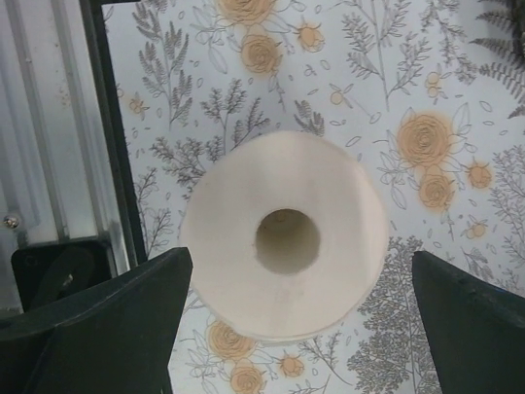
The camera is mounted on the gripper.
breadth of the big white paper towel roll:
10.7 cm
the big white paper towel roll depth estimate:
20.4 cm
